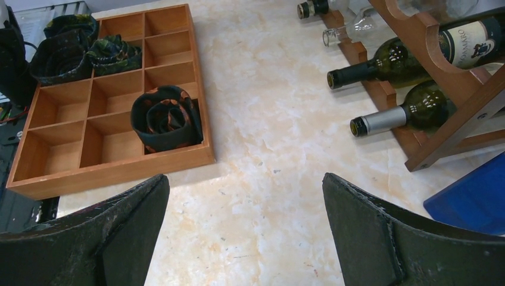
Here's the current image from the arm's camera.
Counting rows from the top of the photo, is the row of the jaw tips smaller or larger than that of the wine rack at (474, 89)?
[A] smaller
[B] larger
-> B
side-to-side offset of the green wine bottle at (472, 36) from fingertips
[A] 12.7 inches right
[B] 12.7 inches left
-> A
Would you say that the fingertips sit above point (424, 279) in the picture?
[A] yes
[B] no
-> A
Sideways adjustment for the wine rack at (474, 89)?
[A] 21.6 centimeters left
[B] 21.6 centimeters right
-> B
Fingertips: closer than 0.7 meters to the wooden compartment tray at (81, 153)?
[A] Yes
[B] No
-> A
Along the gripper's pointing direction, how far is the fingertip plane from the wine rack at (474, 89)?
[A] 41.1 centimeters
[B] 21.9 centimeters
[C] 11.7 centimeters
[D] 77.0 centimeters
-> C
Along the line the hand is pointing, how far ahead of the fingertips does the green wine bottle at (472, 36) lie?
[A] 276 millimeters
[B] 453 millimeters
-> A
